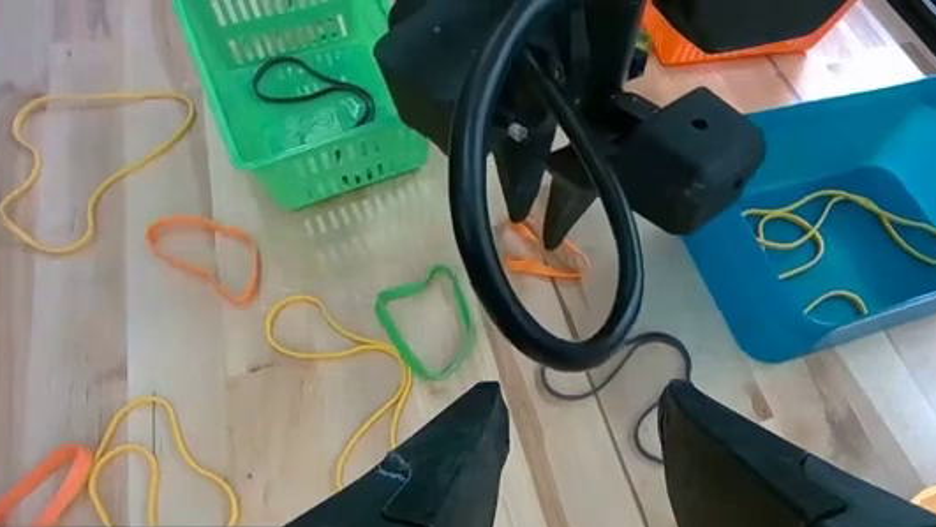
### Work out how the tool tip must move in its own frame to touch the green basket at (x=314, y=157). Use a full sentence.
Reaching the green basket at (x=314, y=157) means the fingers travel 12.6 cm left, 2.6 cm up and 21.0 cm forward.

### Operator question: is the blue basket at (x=910, y=143) on the right of the gripper? True or false?
true

### Robot, how far forward along the gripper's pointing direction is the blue basket at (x=910, y=143) from your fingertips? Use a full sentence.
Depth-wise, along the approach, the blue basket at (x=910, y=143) lies in front of the fingers by 28.4 cm.

### Which direction along the image's vertical axis must the gripper shift to point at the blue basket at (x=910, y=143)? Use a full sentence.
Per the wrist feed, pointing the jaws at the blue basket at (x=910, y=143) needs a move up.

